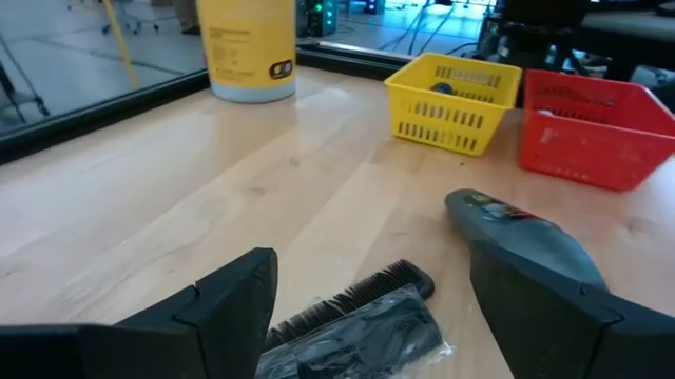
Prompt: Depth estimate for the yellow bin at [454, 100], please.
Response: 30.0 centimetres

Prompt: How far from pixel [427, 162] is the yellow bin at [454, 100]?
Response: 5.9 centimetres

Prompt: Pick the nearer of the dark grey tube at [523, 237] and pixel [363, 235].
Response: the dark grey tube at [523, 237]

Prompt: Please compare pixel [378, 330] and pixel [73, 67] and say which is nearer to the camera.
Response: pixel [378, 330]

